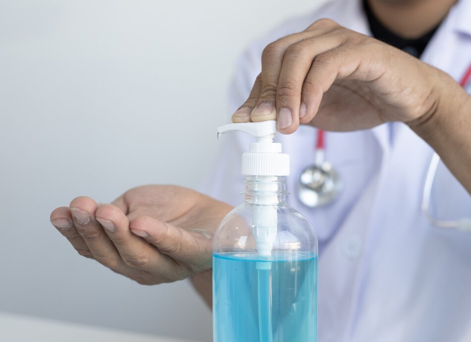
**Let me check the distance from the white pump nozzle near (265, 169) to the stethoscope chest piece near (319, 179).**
0.319 m

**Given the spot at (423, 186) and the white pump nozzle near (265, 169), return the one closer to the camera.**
the white pump nozzle near (265, 169)

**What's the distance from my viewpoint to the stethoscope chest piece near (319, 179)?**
0.804 m

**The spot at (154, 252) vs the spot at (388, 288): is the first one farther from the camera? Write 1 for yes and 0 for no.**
0

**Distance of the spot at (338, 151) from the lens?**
0.815 m

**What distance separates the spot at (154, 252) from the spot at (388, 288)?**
0.306 m

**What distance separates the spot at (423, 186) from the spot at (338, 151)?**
0.092 m

